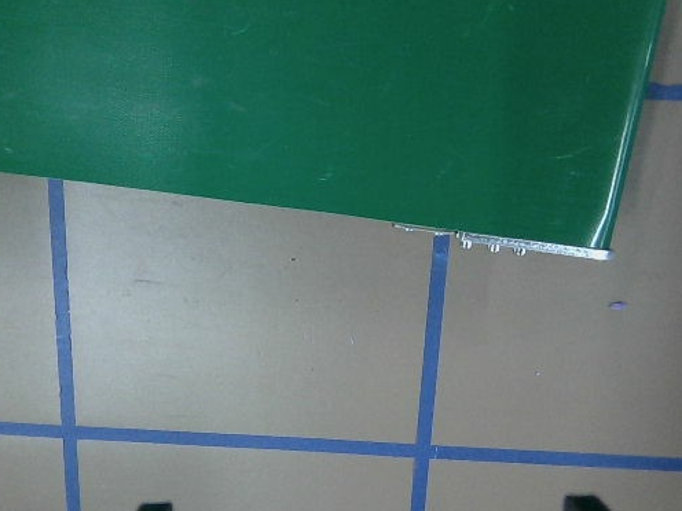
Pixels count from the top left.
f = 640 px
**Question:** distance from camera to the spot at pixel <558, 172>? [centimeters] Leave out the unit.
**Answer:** 32.1

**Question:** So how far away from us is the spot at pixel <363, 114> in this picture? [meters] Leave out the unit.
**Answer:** 0.319

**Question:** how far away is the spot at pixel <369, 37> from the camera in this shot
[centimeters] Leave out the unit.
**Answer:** 31.2

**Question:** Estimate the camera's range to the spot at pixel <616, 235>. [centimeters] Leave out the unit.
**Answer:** 40.2

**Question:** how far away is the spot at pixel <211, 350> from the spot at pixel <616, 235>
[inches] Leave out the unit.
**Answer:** 10.6

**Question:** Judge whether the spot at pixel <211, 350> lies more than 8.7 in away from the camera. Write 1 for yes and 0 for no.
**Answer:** 1

